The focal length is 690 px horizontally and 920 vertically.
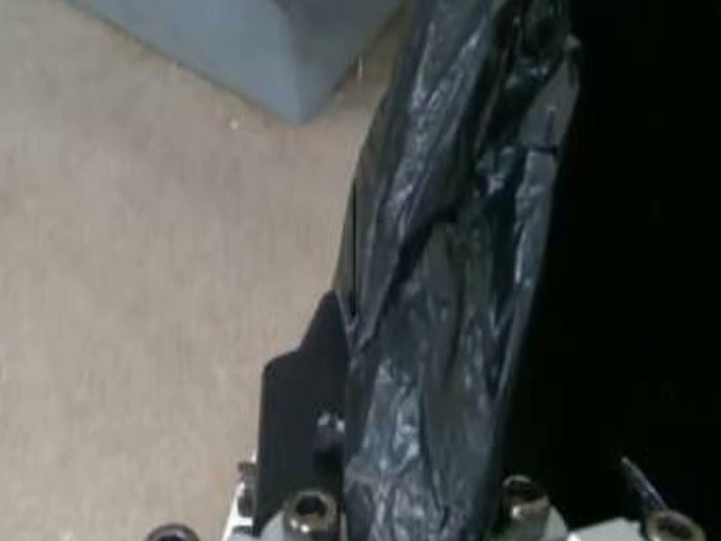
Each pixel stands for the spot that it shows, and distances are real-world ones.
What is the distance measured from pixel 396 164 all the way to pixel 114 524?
381 mm

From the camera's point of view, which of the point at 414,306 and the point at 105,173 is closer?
the point at 414,306

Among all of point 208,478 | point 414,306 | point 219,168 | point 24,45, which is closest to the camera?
point 414,306

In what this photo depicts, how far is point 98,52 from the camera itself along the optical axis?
2.332ft

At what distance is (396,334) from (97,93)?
24.97 inches

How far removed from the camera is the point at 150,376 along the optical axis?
508 mm

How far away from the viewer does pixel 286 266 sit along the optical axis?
0.555m

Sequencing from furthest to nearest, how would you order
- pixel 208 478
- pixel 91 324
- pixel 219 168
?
pixel 219 168 > pixel 91 324 > pixel 208 478

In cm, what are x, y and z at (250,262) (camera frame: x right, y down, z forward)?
(-9.0, -0.4, 55.9)

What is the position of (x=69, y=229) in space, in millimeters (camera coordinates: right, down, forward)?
(-257, -28, 589)

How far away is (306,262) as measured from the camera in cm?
55.5

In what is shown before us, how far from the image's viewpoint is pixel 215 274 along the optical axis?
1.822 ft

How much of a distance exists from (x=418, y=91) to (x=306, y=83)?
46.5cm

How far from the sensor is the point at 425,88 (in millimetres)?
144

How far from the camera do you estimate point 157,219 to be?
58.9cm

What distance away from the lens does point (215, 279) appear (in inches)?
21.73

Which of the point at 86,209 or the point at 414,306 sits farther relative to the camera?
the point at 86,209

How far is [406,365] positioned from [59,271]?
1.699 feet

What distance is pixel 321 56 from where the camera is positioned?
1.895 feet

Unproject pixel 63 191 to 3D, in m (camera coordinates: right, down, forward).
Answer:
(-0.272, -0.055, 0.612)

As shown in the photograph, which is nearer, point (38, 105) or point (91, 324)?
point (91, 324)

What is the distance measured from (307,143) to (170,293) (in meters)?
0.164
